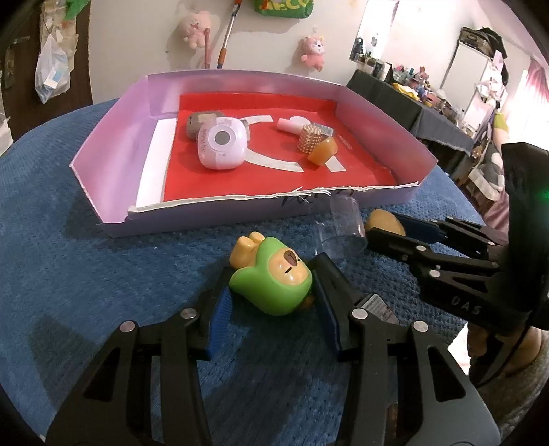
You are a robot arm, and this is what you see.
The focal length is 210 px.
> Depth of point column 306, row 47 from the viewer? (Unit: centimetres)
98.8 cm
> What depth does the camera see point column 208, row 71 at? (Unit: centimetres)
22.9 cm
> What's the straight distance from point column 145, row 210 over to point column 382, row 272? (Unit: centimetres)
17.3 cm
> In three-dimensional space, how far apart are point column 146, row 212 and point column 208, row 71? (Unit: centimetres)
23.7 cm
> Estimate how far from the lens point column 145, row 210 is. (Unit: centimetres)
10.1 cm
